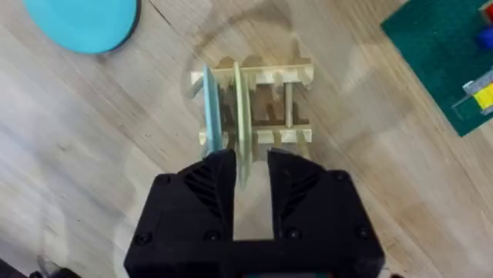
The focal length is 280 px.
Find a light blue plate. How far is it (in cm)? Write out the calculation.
Position in the image: (89, 25)
Edge pixels: (39, 26), (134, 26)
Size in pixels = 134 − 39 = 95 px
Physical size ≈ 9.9 cm
Distance = focal length × physical size ÷ size in pixels = 280 × 9.9 ÷ 95 = 29.2 cm
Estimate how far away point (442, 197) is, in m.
0.351
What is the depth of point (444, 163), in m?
0.333
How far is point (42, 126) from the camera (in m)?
0.340
